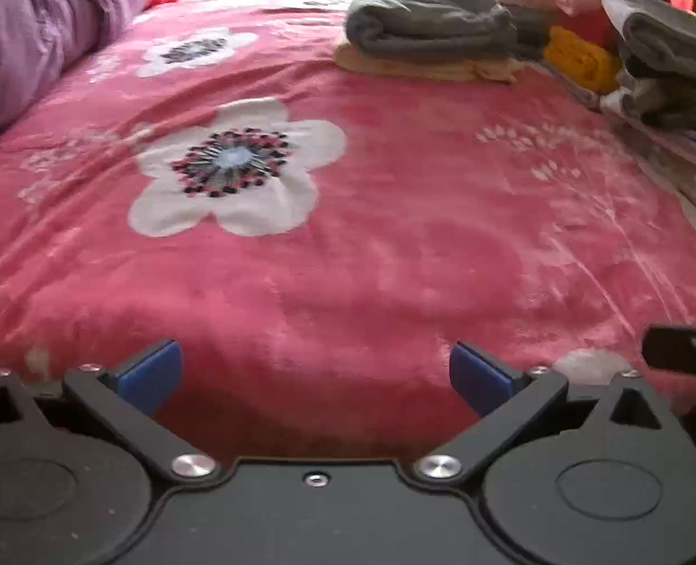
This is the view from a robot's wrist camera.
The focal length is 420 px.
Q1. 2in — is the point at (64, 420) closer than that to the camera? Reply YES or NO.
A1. NO

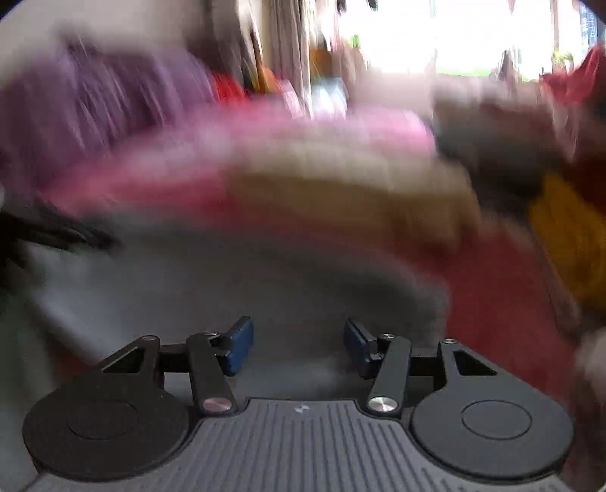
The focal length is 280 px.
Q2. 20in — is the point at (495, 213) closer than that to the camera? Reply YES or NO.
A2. YES

